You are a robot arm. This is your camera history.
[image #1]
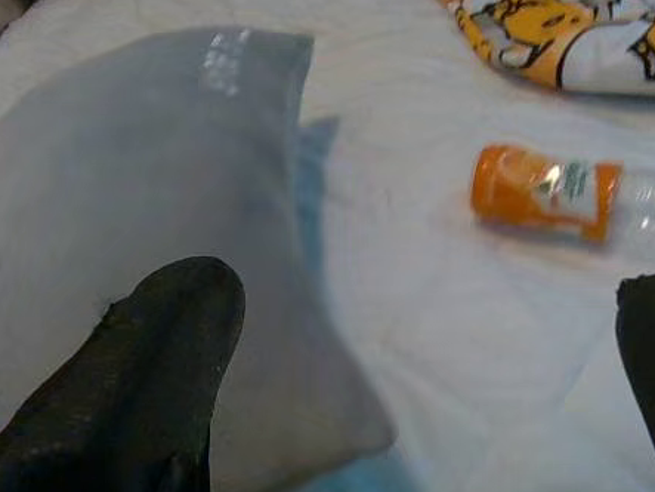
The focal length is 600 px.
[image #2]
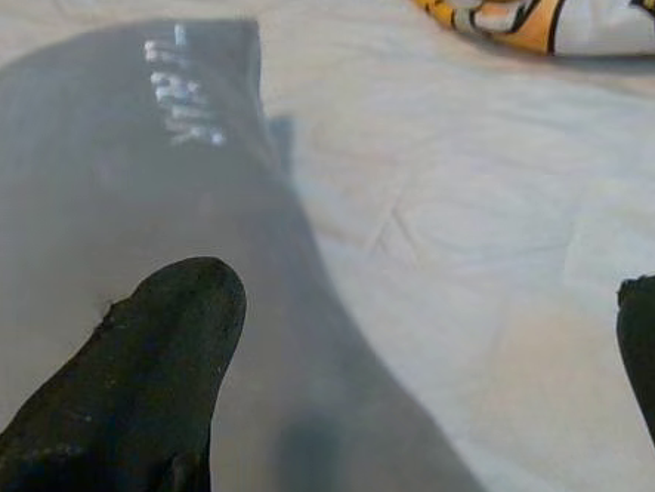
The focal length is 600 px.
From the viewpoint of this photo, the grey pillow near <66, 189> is 23.6 centimetres away.
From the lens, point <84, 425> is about 6.3 centimetres away.
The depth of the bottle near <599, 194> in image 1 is 37.8 centimetres.
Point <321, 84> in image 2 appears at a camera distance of 51.5 centimetres.
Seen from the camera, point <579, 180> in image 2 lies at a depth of 38.9 centimetres.
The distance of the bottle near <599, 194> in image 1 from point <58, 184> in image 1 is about 31.3 centimetres.
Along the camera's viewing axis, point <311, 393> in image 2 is 18.0 centimetres out.
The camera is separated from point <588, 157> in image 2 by 40.2 centimetres.
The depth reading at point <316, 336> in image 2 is 19.6 centimetres.
